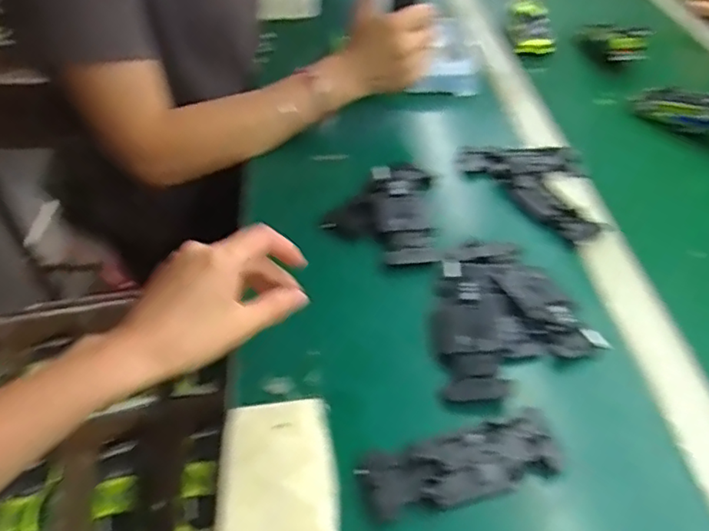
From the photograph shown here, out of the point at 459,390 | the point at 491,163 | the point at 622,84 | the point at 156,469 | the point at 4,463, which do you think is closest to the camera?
the point at 4,463

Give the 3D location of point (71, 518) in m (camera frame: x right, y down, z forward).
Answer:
(-0.240, 0.216, 0.523)

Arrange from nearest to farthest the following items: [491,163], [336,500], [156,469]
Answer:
1. [336,500]
2. [156,469]
3. [491,163]

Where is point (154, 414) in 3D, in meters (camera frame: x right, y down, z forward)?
(-0.192, 0.144, 0.584)

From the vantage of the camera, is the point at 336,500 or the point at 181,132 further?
the point at 181,132

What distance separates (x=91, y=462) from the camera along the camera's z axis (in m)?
0.560

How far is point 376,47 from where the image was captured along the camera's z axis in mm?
596

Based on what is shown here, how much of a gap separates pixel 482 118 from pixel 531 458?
18.76 inches

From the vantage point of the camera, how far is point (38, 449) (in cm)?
32.5

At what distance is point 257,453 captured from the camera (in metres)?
0.386

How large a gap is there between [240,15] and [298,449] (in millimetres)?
534

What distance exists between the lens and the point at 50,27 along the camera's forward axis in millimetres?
677

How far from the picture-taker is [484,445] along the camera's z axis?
0.381m

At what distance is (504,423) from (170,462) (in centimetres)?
32.4

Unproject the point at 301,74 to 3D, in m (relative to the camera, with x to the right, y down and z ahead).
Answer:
(-0.054, -0.199, 0.621)

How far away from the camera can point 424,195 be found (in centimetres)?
56.0

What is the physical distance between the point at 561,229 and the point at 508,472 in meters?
0.248

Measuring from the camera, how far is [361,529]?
0.345 metres

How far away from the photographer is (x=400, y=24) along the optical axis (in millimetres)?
587

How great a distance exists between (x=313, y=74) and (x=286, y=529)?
0.447 m

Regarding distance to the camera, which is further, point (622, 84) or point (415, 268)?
point (622, 84)

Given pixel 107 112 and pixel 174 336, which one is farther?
pixel 107 112

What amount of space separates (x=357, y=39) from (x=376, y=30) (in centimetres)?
2.2
